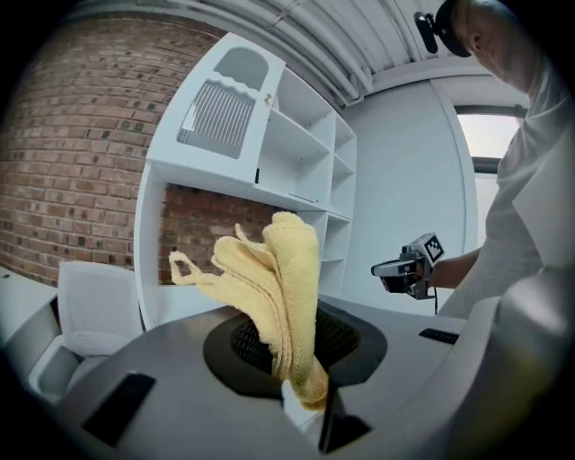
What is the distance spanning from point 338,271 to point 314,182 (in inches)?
23.46

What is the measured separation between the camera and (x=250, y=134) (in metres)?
0.360

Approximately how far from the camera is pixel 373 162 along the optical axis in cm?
102.7

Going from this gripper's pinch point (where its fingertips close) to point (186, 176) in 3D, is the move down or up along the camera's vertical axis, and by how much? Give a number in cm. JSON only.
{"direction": "up", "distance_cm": 21.5}

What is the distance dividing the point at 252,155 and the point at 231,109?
0.562ft

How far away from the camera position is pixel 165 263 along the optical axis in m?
0.484

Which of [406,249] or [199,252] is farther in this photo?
[199,252]

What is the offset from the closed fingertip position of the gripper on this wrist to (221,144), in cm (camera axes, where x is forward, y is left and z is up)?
(21.2, 19.5, 29.3)

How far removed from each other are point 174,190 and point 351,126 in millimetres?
1683

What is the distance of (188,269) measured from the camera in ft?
1.809

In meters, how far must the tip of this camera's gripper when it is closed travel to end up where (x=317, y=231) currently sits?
0.613

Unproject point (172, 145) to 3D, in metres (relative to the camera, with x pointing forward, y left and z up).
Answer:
(0.240, 0.281, 0.206)

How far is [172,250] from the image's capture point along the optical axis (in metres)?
0.505

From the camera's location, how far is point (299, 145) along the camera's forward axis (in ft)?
2.115

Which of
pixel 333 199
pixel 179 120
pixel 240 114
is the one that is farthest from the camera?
pixel 333 199

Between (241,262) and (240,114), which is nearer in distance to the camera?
(241,262)

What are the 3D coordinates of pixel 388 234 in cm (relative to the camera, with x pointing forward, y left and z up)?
(90.6, -77.4, -4.6)

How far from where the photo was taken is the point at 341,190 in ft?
2.928

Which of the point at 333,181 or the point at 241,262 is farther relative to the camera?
the point at 333,181

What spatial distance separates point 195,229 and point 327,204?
2.143 feet

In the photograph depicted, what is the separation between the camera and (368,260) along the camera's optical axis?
99.1 centimetres

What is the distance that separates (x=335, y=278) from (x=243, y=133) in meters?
0.939

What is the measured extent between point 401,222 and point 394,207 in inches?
5.07

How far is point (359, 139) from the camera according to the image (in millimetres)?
1124

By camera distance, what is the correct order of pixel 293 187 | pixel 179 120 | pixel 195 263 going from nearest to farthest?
pixel 179 120, pixel 195 263, pixel 293 187

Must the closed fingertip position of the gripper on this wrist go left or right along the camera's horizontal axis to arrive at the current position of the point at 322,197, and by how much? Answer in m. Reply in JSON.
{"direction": "right", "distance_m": 0.172}

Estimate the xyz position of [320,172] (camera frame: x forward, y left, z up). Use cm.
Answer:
(69.8, -17.6, 30.7)
